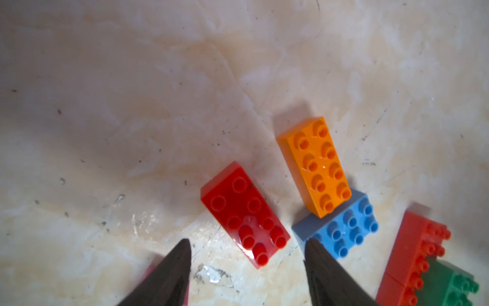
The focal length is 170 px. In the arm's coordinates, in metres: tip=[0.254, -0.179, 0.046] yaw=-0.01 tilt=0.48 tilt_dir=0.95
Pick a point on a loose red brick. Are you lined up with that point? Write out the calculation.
Loose red brick: at (244, 215)
Where the gripper would land: (240, 234)
Offset right in the picture ≈ 0.004 m
Offset up in the picture ≈ 0.009 m
Picture right, in the arm's axes = (cos(yaw), sin(yaw)) = (cos(-0.01), sin(-0.01)) = (1.000, -0.010)
Picture up, in the arm's axes = (-sin(yaw), cos(yaw)) = (0.010, 1.000)
Move = offset right × picture right + offset up × picture up = 0.004 × (1.000, -0.010) + 0.009 × (0.010, 1.000) = (0.004, 0.009) m
New position = tip + move = (0.254, -0.179) + (0.004, 0.009) = (0.258, -0.170) m
Distance to move = √(0.004² + 0.009²) = 0.010 m
Lined up (within 0.02 m)? 0.010 < 0.02, so yes
